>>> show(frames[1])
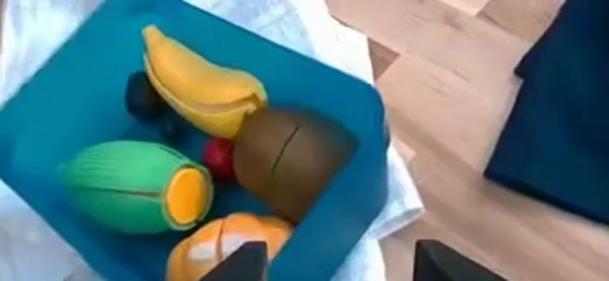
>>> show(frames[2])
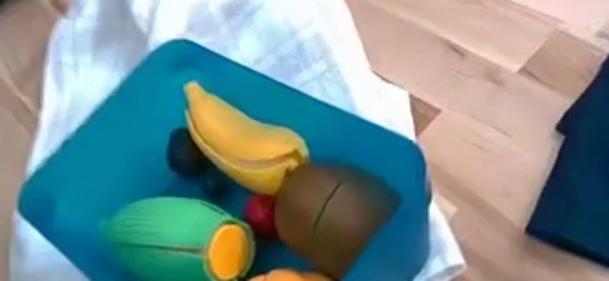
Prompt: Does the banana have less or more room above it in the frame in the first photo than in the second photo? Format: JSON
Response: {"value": "less"}

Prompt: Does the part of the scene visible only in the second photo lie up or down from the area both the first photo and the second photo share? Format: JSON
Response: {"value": "up"}

